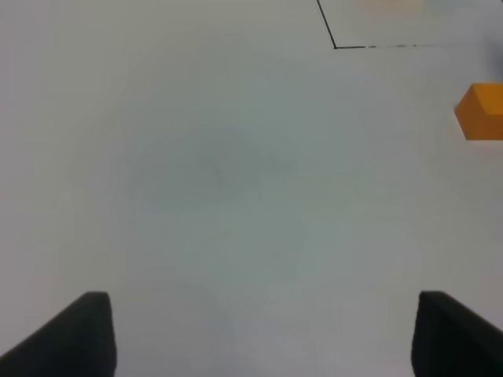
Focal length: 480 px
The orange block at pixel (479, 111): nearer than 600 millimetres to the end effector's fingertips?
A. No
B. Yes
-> B.
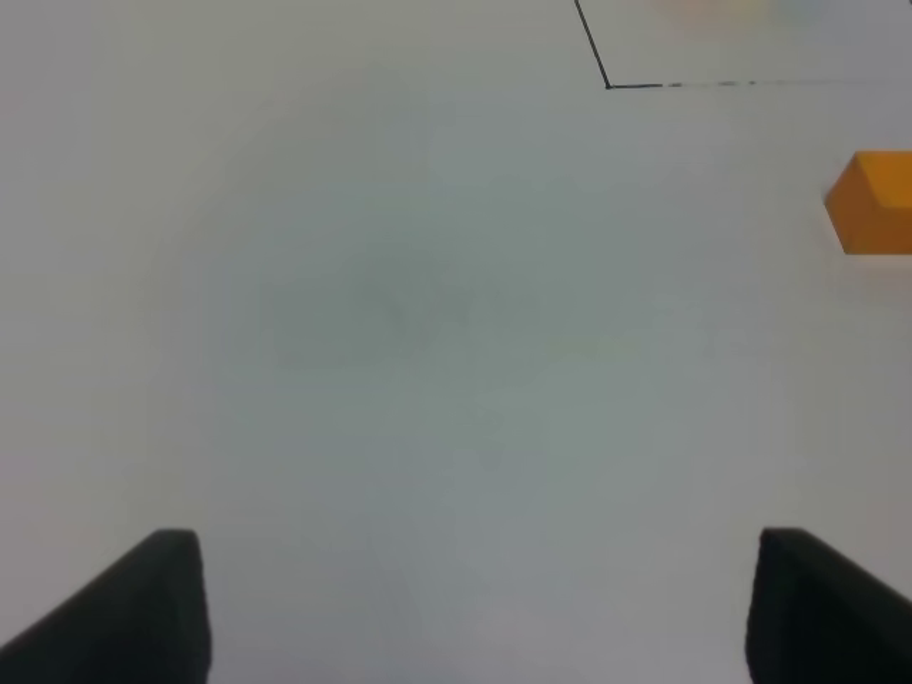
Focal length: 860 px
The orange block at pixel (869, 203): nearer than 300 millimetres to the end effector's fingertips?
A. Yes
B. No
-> B.
